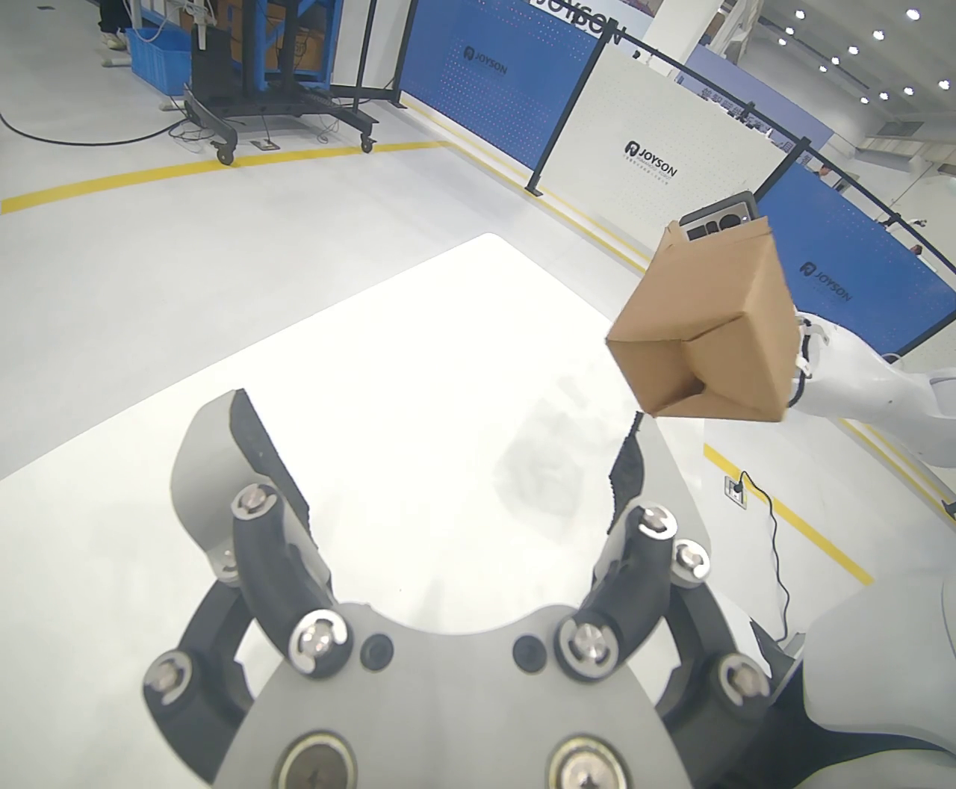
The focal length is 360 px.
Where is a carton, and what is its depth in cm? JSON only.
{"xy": [709, 337], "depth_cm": 19.3}
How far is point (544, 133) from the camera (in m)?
2.754
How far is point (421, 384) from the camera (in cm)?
45.9
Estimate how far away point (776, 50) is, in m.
2.805
